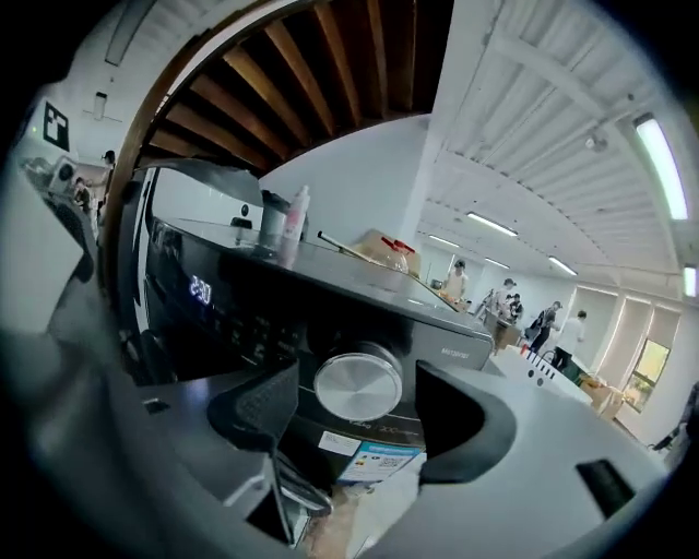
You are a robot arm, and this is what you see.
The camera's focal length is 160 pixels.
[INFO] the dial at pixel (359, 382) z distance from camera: 102 millimeters
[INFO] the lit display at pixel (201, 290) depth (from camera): 138 millimeters
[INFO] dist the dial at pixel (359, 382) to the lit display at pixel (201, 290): 177 millimeters
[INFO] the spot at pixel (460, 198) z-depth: 2796 millimeters
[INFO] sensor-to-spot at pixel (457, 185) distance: 2418 millimeters
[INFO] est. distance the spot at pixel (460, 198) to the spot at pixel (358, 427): 3881 millimeters
